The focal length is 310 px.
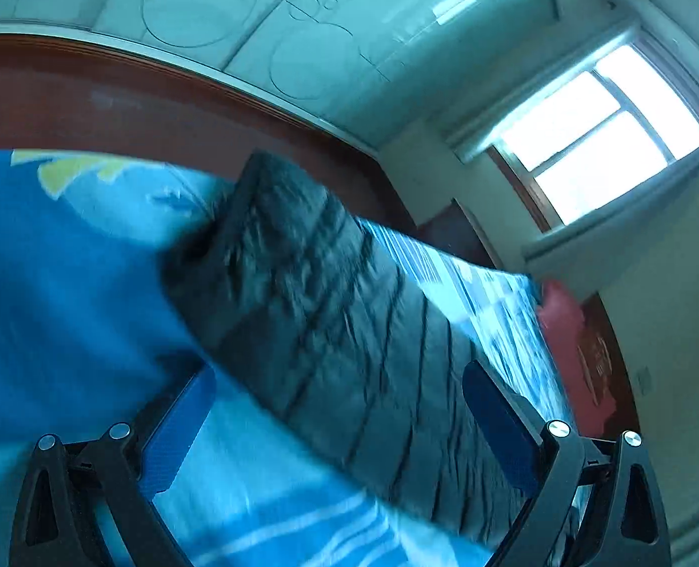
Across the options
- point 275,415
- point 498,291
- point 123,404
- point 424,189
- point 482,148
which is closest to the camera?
point 123,404

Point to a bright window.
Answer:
[596,130]

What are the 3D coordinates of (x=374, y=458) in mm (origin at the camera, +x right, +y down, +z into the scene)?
(13, 86, 133)

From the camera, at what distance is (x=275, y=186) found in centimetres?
15.8

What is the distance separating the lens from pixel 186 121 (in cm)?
99.1

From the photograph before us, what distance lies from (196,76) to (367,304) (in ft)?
5.082

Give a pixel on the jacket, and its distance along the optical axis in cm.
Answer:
(337,325), 15.2 cm

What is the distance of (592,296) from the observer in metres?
1.325

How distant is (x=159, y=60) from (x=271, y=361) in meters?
1.527

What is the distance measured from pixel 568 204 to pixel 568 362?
41.54 inches

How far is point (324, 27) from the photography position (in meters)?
1.096

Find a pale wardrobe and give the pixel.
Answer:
[237,21]

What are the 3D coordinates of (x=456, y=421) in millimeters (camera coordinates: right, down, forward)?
(78, 99, 194)

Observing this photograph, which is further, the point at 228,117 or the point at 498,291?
the point at 228,117

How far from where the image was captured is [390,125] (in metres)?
1.964

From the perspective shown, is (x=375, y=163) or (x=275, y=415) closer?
(x=275, y=415)

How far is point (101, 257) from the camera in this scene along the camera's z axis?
0.088 m

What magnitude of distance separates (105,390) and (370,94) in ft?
6.463

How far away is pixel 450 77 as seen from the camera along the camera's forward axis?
165.6 cm

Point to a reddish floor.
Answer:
(136,105)

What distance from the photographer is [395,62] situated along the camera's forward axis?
56.44 inches
